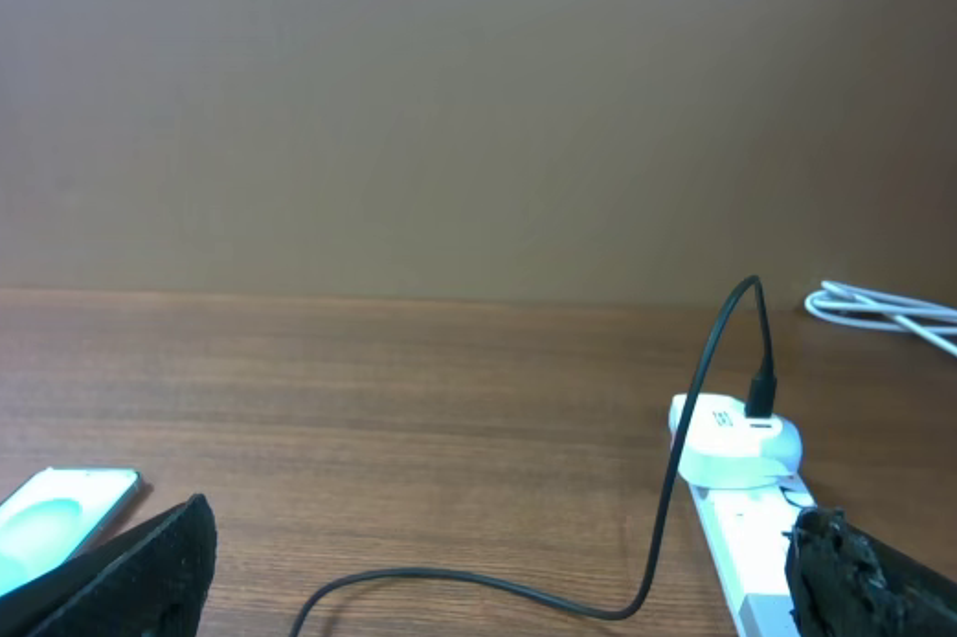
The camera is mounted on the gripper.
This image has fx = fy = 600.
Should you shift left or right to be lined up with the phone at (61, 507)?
Left
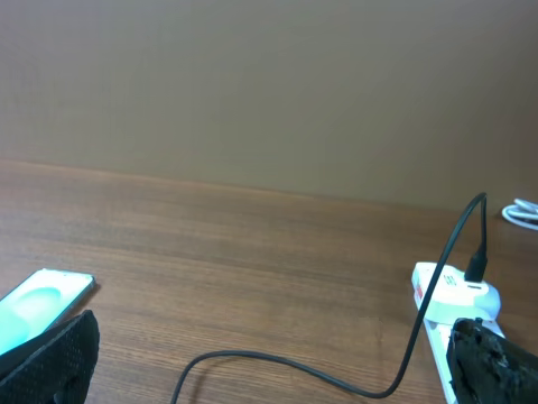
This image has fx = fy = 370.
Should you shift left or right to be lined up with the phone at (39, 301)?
Left
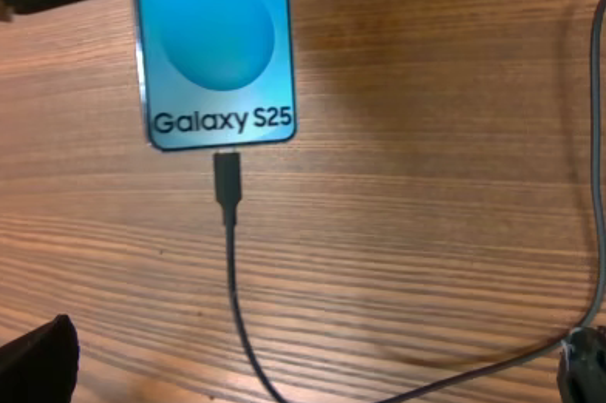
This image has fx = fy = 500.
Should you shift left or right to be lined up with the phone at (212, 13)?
Left
